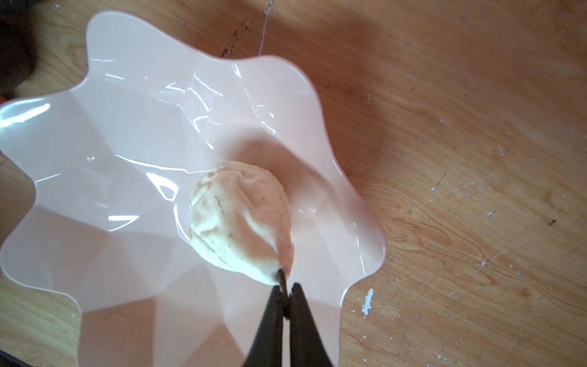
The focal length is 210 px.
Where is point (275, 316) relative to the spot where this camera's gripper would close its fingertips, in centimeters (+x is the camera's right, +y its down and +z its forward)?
(-0.3, -0.4, -2.1)

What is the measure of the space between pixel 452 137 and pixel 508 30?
73 mm

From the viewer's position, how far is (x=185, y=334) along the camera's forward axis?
0.18m

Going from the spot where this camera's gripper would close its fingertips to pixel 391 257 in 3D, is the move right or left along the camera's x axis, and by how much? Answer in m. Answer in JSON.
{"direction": "right", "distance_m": 0.097}

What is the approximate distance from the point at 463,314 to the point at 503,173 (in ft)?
0.41

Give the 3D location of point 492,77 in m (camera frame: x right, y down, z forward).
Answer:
(0.151, -0.068, 0.150)

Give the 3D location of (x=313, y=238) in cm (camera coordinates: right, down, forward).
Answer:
(2.1, 4.5, 16.1)

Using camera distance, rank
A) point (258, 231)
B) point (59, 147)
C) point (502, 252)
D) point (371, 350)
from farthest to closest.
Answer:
point (371, 350) → point (502, 252) → point (59, 147) → point (258, 231)

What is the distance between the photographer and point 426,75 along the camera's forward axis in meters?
0.15

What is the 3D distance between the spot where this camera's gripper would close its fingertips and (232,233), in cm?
4.0

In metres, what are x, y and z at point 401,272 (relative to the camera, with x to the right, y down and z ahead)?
(0.107, 0.083, 0.189)

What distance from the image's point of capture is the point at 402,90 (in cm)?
15.8

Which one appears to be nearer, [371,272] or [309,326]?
[309,326]

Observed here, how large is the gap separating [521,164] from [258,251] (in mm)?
210

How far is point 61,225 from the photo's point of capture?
0.16 metres

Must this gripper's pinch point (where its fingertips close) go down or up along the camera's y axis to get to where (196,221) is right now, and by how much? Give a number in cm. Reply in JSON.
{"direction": "up", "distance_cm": 2.5}

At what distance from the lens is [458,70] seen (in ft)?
0.50

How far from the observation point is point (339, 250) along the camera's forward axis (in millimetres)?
142

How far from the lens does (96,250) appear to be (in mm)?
174

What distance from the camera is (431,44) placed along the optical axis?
149mm

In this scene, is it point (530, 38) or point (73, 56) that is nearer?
point (530, 38)

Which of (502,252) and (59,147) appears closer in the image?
(59,147)

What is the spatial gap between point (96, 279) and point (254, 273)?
0.523ft

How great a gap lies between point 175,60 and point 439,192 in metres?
0.21

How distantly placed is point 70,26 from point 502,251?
40.9cm

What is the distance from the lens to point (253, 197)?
0.12 metres

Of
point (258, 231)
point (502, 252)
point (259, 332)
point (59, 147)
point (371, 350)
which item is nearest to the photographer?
point (259, 332)
